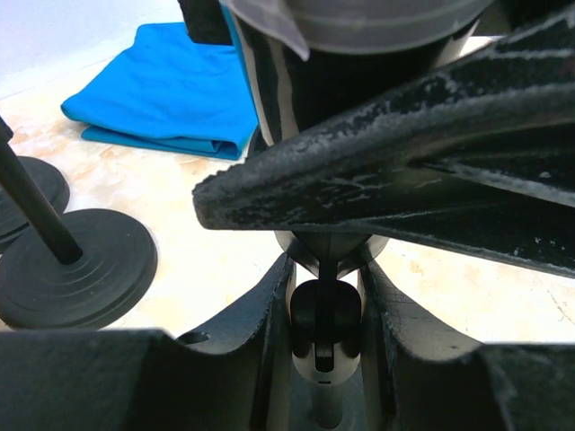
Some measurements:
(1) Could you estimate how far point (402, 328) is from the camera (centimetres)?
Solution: 8 cm.
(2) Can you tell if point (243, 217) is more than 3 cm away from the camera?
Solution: Yes.
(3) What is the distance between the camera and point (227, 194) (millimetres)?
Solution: 64 mm.
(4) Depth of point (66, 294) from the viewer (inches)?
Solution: 11 in.
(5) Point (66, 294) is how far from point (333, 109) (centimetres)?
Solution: 29 cm.
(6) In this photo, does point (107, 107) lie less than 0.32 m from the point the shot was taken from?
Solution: No.
